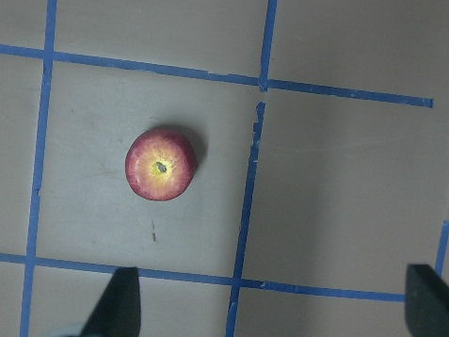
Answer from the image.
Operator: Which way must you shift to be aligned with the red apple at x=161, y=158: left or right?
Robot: left
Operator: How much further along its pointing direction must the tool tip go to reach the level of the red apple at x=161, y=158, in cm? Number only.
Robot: 27.5
